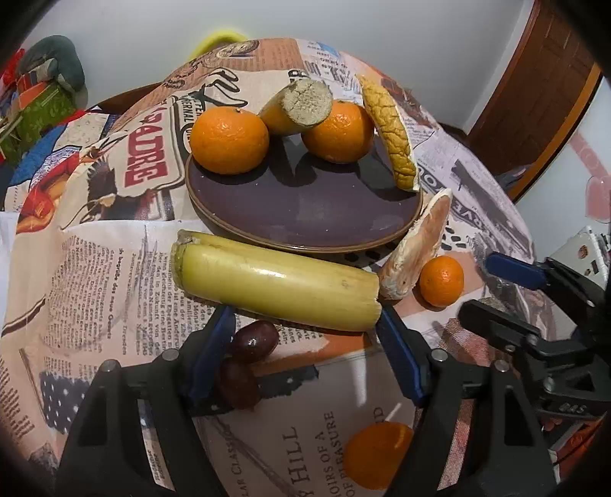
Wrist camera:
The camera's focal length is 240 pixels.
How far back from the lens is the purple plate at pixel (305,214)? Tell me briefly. From the lens, the purple plate at pixel (305,214) is about 16.2 cm away.
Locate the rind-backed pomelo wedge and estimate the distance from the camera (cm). (389,129), 14.5 cm
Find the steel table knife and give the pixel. I'd need a view that shows the steel table knife, and this one doesn't.
